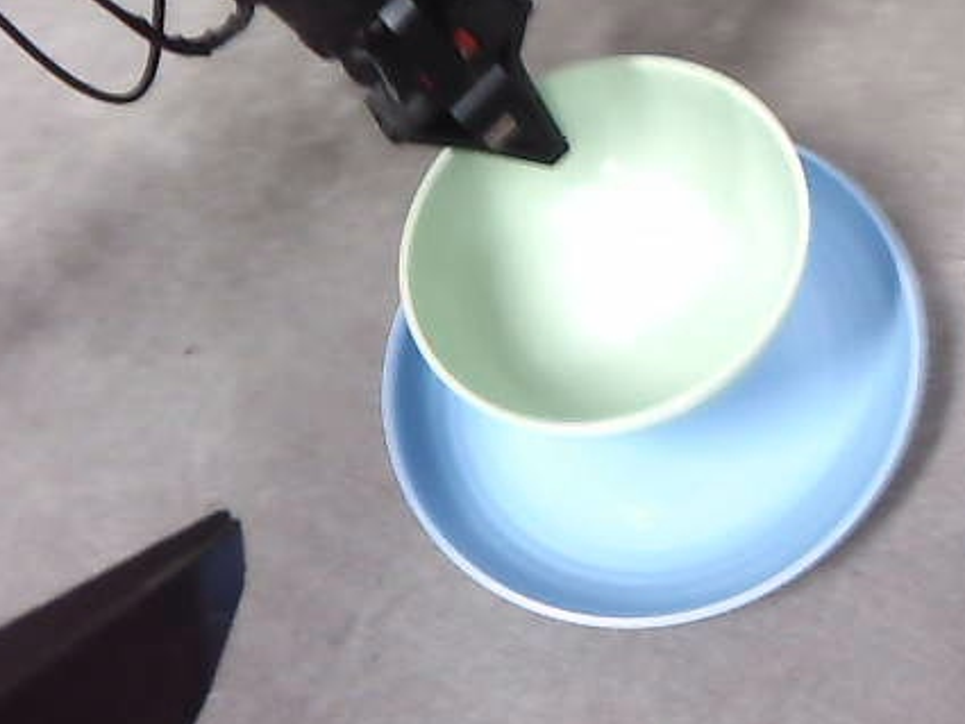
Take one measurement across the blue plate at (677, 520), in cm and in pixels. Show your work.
Physical span ~ 18.9 cm
Opposite edges: (422, 519), (923, 318)
Span in the image = sqrt((923 - 422)**2 + (519 - 318)**2) = 540 px
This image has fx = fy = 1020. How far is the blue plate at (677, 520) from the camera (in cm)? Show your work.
Depth = focal length * physical span / span in the image = 1020 * 18.9 / 540 = 35.7 cm
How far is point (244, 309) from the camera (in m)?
0.453
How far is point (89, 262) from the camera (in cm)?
48.7
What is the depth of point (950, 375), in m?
0.370
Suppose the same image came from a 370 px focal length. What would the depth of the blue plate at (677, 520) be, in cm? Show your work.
Depth = focal length * physical span / span in the image = 370 * 18.9 / 540 = 12.9 cm
